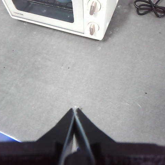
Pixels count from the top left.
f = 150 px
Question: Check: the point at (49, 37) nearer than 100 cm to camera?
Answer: yes

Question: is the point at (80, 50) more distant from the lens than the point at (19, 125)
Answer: yes

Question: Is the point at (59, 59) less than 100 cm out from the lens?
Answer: yes

